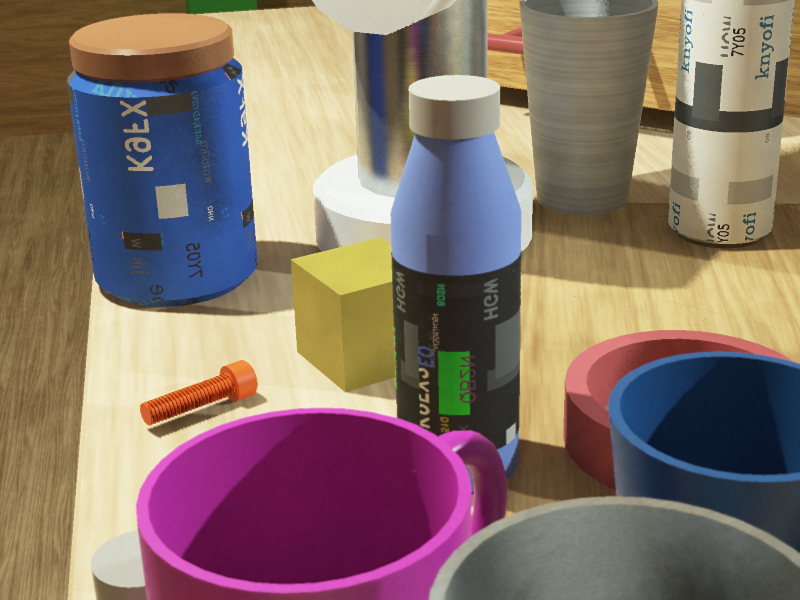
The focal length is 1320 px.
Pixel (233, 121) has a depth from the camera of 61 cm.
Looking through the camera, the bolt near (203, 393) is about 53 cm away.
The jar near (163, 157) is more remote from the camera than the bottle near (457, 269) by 16 cm.
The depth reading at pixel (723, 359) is 38 cm.
